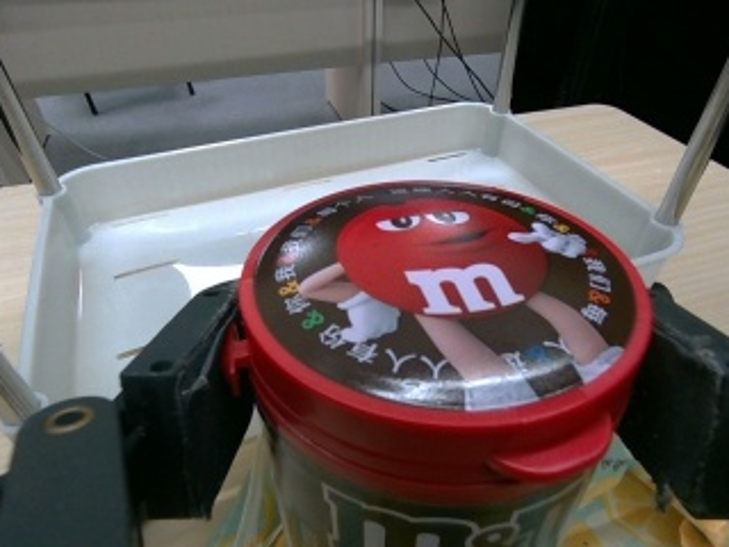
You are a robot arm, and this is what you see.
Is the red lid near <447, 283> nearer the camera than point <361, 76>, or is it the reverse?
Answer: red lid near <447, 283>
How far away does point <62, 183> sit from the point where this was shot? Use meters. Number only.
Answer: 0.295
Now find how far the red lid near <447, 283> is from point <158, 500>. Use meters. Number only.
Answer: 0.053
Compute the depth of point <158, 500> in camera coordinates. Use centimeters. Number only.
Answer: 7.1
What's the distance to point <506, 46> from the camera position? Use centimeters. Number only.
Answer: 34.4
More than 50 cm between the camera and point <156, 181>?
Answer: no
